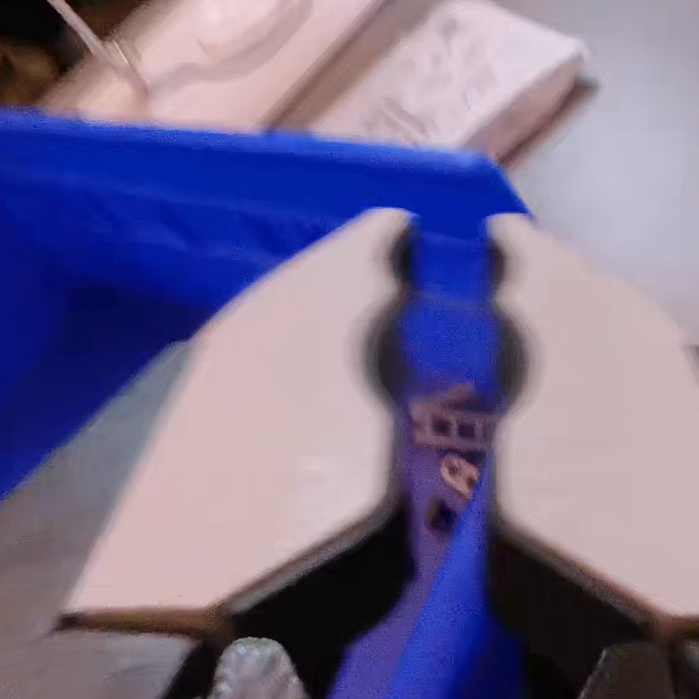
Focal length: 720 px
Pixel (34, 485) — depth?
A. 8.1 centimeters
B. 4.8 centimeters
A
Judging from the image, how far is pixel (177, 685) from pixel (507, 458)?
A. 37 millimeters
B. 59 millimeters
A
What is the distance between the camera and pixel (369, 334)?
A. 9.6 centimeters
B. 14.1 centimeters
A
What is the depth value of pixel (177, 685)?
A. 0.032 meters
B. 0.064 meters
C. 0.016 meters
B
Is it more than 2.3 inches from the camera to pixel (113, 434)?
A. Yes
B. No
A
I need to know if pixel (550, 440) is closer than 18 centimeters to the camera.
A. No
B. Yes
B
